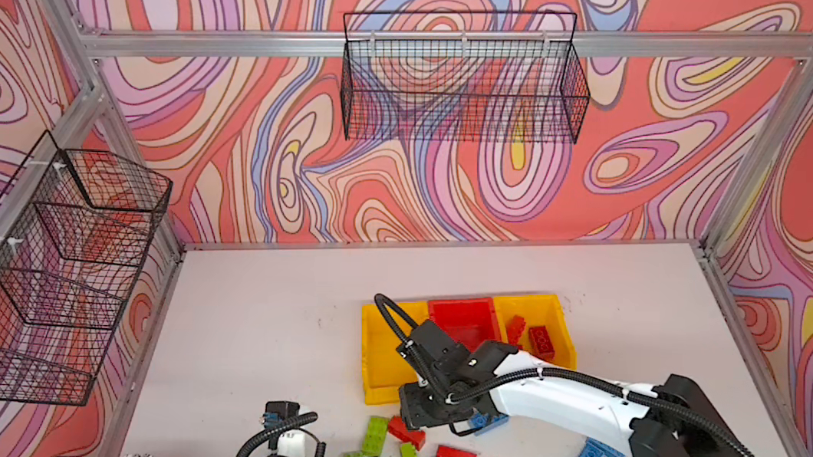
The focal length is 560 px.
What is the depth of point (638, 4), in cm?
91.9
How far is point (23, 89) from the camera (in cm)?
81.1
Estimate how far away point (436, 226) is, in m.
1.265
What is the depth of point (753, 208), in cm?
114.8
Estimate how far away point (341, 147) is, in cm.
111.5
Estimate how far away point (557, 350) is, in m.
1.011
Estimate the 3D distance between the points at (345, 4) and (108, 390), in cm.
79.0
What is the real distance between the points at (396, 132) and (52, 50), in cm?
57.4
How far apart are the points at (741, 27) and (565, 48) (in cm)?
30.0
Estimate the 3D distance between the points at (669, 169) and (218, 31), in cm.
88.7
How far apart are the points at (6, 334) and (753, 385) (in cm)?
118.8
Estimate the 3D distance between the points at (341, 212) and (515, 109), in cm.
42.2
